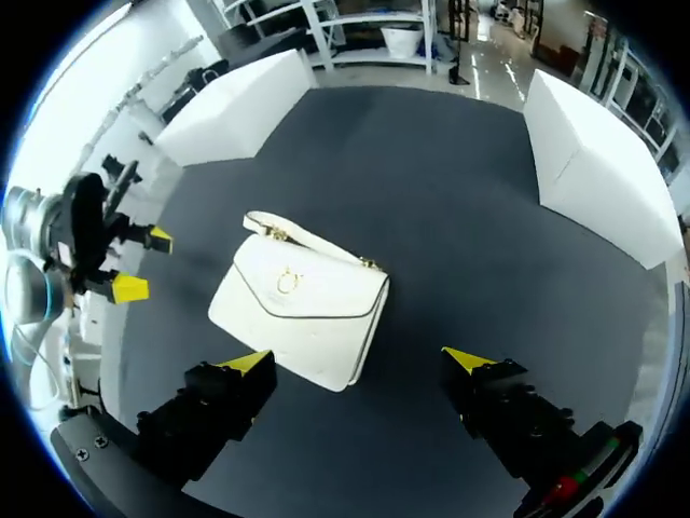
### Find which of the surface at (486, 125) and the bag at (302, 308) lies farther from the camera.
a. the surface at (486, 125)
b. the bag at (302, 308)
a

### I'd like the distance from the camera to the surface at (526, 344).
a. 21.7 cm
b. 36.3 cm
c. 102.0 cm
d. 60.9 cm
a

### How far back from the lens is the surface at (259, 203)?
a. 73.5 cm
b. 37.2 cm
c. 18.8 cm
b

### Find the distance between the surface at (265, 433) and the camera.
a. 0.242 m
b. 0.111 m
a

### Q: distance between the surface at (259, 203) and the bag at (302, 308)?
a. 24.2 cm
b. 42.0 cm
a

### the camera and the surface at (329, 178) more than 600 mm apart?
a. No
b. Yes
a

